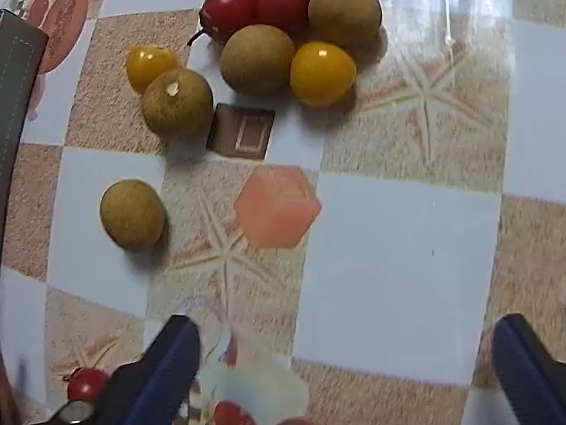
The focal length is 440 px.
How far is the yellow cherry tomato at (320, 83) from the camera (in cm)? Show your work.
Actual size ~ 2.2 cm
Edges: (316, 107), (329, 43)
Size in pixels = sqrt((329 - 316)**2 + (107 - 43)**2) = 65 px
Distance from the camera = focal length * actual size / size in pixels = 440 * 2.2 / 65 = 14.9 cm
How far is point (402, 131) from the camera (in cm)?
14.8
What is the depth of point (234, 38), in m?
0.140
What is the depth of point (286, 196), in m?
0.154
